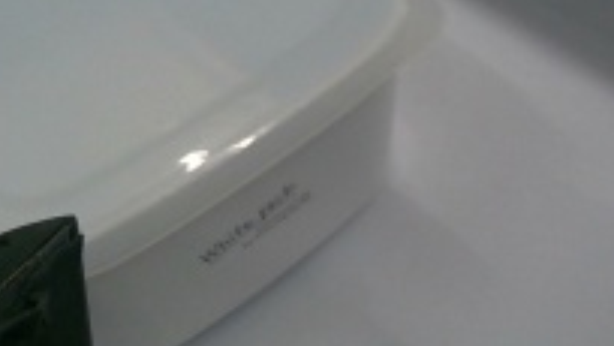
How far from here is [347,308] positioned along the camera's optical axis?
0.559 feet

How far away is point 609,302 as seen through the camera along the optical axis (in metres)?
0.164

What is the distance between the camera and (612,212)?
17.9 cm

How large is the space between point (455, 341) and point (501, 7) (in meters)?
0.126

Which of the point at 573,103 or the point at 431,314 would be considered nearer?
the point at 431,314

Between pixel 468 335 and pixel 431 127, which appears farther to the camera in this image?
pixel 431 127

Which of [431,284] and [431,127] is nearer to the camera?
[431,284]

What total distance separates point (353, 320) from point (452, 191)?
1.93 inches

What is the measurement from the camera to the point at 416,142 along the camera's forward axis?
0.656 feet

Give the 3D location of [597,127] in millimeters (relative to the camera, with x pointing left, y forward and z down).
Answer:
(-88, 196, -13)

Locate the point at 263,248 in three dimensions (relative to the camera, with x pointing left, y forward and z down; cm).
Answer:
(1.1, 16.7, 2.0)

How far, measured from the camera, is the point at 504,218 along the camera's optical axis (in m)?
0.182

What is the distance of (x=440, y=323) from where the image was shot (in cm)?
16.5

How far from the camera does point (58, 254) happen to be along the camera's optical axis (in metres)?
0.083

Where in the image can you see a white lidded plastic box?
(121,73)

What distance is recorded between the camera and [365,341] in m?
0.165
